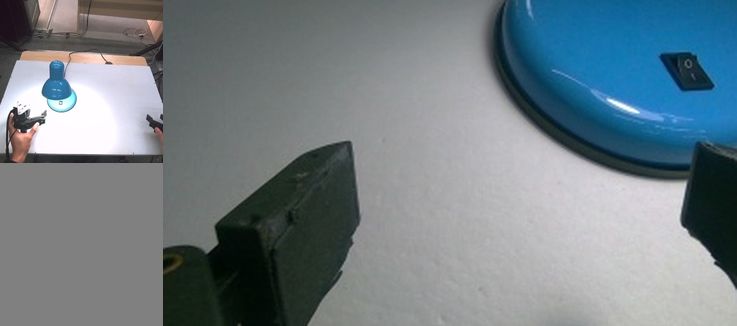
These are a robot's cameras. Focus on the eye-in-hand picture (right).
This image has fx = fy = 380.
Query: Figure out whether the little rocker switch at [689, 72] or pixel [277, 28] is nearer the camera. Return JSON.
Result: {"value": "little rocker switch at [689, 72]"}
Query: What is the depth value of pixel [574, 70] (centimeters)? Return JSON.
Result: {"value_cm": 14.9}
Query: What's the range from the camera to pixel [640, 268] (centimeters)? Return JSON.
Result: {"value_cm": 12.9}
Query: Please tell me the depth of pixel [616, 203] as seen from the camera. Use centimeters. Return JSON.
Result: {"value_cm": 14.2}
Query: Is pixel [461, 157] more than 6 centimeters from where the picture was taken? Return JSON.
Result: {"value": true}
